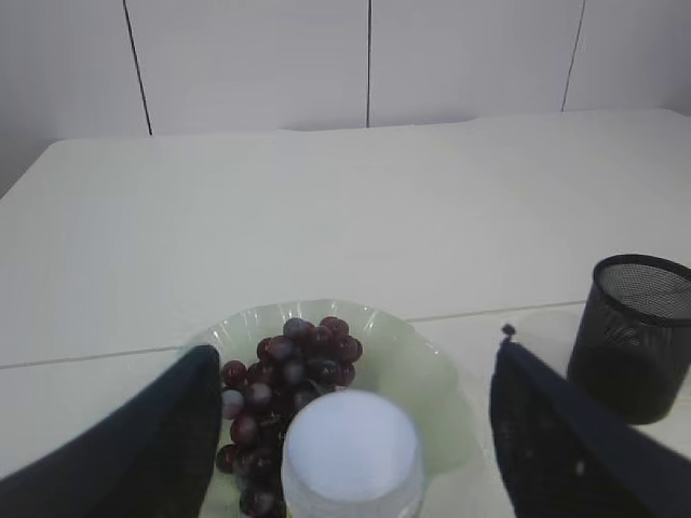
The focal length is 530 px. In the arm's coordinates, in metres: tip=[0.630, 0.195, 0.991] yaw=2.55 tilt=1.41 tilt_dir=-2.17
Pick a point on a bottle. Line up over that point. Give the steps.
Bottle: at (351, 448)
Where the gripper would land: (350, 500)
Gap right in the image: about 0.001 m
Gap up in the image: about 0.015 m
Image right, in the arm's axes = (cos(yaw), sin(yaw)) = (cos(2.55), sin(2.55)) = (-0.830, 0.558)
Image up, in the arm's axes = (-sin(yaw), cos(yaw)) = (-0.558, -0.830)
Move = gap right * image right + gap up * image up = 0.001 * (-0.830, 0.558) + 0.015 * (-0.558, -0.830) = (-0.009, -0.012) m
Target = tip + move = (0.630, 0.195) + (-0.009, -0.012) = (0.621, 0.183) m
Length of the move = sqrt((-0.009)^2 + (-0.012)^2) = 0.015 m
Already lined up (within 0.02 m)? 0.015 < 0.02, so yes
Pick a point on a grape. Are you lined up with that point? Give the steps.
Grape: at (233, 401)
Where the gripper would land: (350, 500)
Gap right in the image: about -0.070 m
Gap up in the image: about 0.153 m
Image right, in the arm's axes = (cos(yaw), sin(yaw)) = (cos(2.55), sin(2.55)) = (-0.830, 0.558)
Image up, in the arm's axes = (-sin(yaw), cos(yaw)) = (-0.558, -0.830)
Move = gap right * image right + gap up * image up = -0.070 * (-0.830, 0.558) + 0.153 * (-0.558, -0.830) = (-0.027, -0.166) m
Target = tip + move = (0.630, 0.195) + (-0.027, -0.166) = (0.603, 0.029) m
Length of the move = sqrt((-0.027)^2 + (-0.166)^2) = 0.168 m
Lined up (within 0.02 m)? 0.168 >= 0.02, so no
